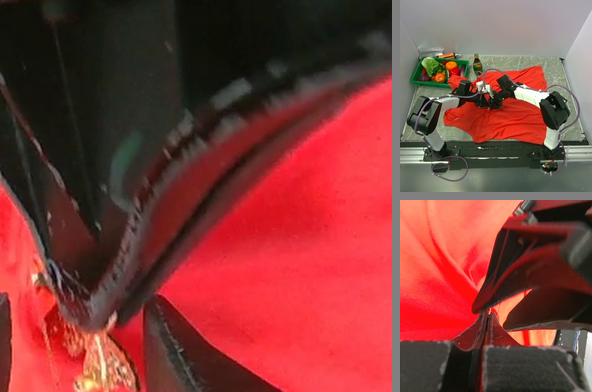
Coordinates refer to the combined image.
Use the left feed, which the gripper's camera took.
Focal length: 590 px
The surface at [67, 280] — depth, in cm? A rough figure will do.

~13 centimetres

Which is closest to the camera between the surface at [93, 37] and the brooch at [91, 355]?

the surface at [93, 37]

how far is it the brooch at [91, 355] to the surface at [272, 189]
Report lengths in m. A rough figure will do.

~0.09 metres

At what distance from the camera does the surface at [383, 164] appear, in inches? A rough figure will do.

~8 inches

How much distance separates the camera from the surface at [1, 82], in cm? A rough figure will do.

~9 centimetres

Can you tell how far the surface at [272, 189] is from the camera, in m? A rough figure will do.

~0.21 metres

